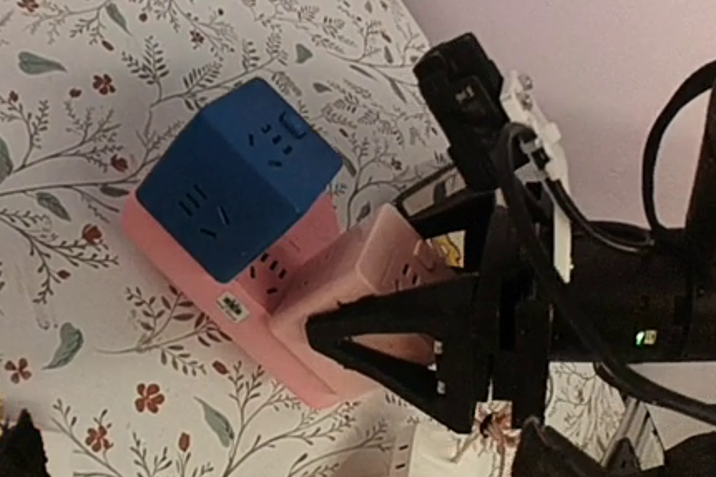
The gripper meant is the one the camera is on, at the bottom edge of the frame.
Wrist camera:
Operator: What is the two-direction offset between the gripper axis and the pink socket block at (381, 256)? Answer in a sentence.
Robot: In the gripper frame, pointing the fingers straight at the pink socket block at (381, 256) calls for a shift of 4 cm right and 4 cm down.
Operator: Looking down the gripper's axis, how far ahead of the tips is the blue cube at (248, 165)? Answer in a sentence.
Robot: The remaining forward travel before the fingers are even with the blue cube at (248, 165) is 14 cm.
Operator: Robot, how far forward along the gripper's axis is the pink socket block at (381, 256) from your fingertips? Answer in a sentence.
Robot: Projected onto the approach axis, the distance from the fingertips to the pink socket block at (381, 256) comes to 14 cm.
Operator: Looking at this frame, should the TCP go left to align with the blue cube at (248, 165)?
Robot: yes
